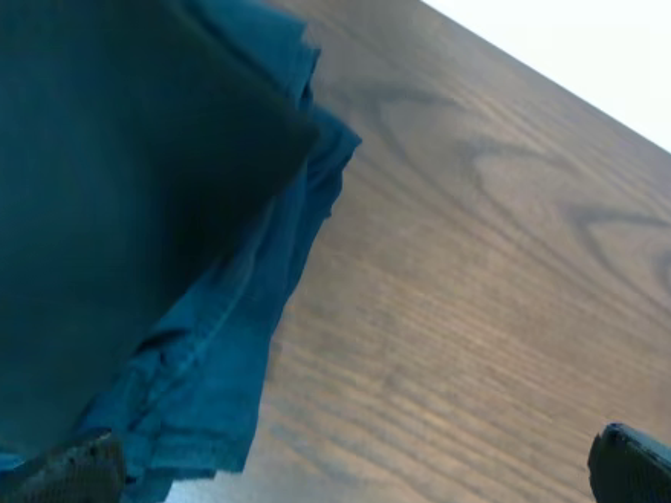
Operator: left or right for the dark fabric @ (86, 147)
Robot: Going by the photo, left.
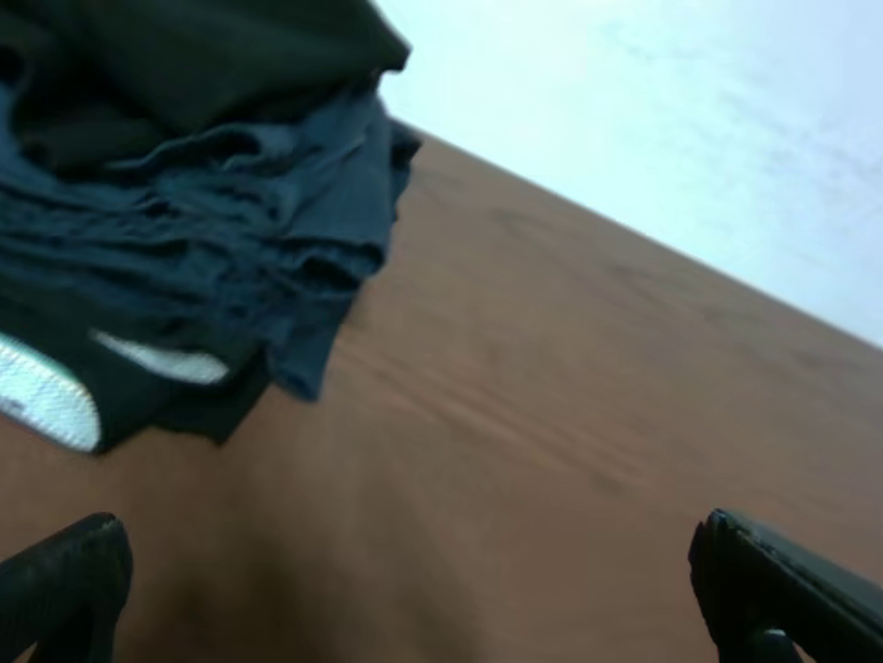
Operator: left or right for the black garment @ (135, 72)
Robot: Going by the photo, left.
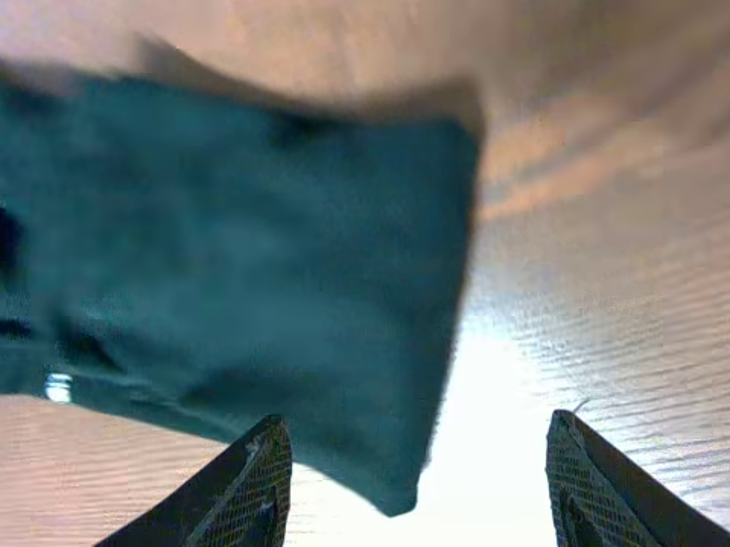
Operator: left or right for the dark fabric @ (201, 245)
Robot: Going by the photo, left.
